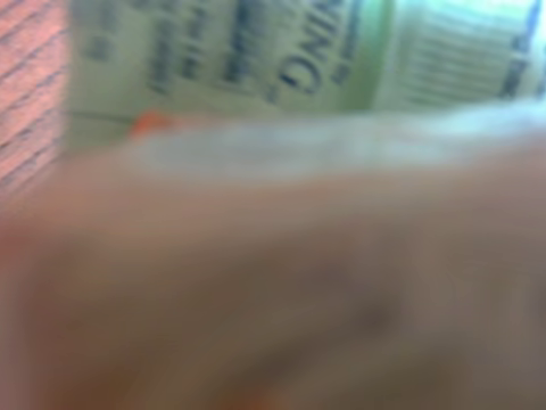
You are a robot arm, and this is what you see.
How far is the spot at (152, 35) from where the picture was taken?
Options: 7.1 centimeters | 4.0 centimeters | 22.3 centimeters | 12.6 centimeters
12.6 centimeters
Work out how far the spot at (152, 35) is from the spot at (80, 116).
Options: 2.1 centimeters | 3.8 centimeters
3.8 centimeters
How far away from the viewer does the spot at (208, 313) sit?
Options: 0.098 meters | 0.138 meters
0.098 meters
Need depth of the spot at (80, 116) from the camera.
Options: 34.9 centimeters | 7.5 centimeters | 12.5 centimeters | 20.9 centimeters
12.5 centimeters
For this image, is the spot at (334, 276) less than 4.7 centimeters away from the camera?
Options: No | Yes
No
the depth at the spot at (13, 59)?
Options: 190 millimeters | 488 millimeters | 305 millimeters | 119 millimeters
119 millimeters
